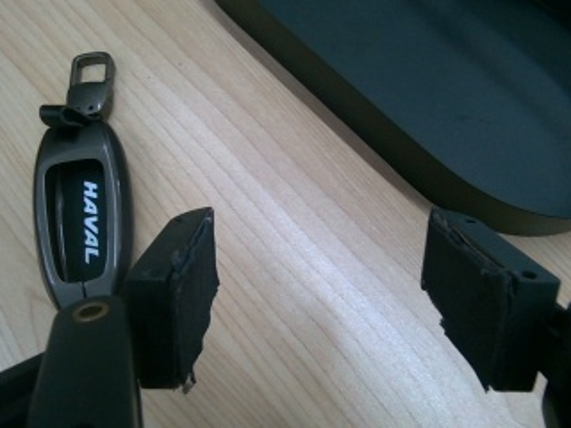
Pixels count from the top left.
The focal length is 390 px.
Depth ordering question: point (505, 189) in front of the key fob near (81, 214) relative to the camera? No
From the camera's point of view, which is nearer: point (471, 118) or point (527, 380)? Point (527, 380)
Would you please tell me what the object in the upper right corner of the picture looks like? A dark tray with a rounded corner
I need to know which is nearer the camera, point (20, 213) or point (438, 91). Point (20, 213)
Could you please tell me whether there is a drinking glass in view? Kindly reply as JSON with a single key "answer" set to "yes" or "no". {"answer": "no"}
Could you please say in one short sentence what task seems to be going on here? A gripper with open jaws seems to be getting ready to pick something up from the wooden surface.
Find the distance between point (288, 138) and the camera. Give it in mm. 201 millimetres
